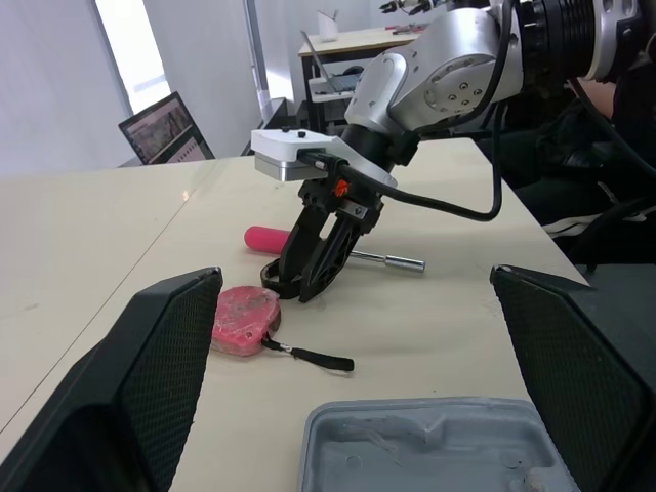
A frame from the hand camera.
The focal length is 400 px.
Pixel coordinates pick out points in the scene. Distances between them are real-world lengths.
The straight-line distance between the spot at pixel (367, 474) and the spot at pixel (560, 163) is 96.6 cm.
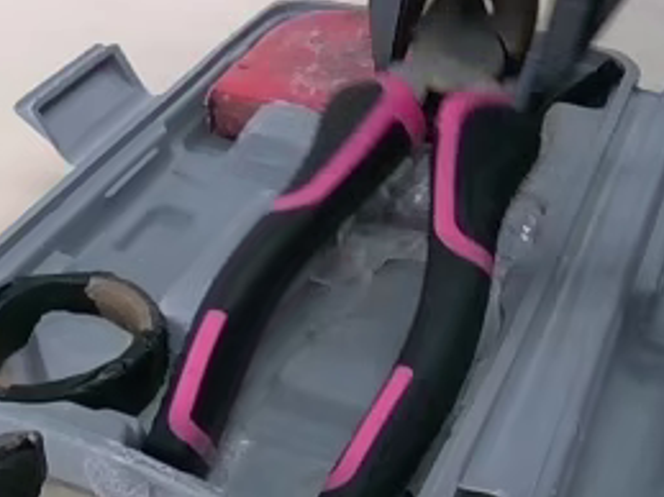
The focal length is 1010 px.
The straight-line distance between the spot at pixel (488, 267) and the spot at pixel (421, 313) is 1.6 cm.
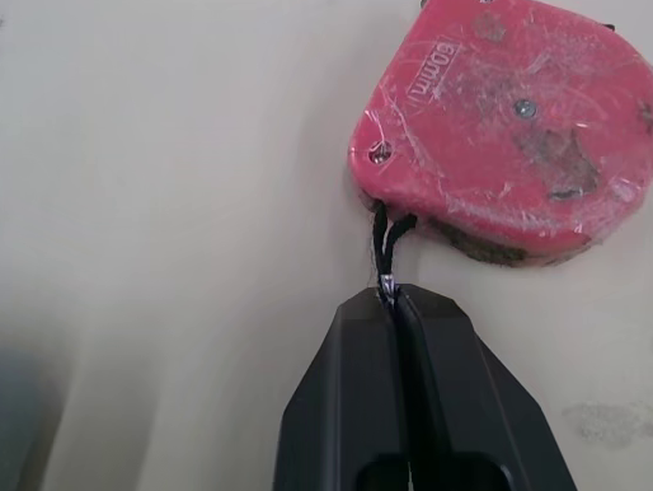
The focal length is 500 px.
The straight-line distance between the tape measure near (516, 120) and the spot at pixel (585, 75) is 2.0 cm.
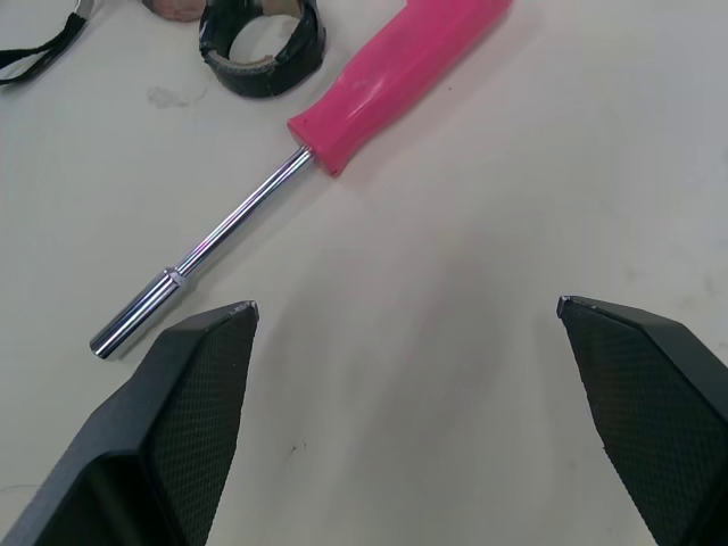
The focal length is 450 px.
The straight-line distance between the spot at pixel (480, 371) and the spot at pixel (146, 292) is 10.3 cm.
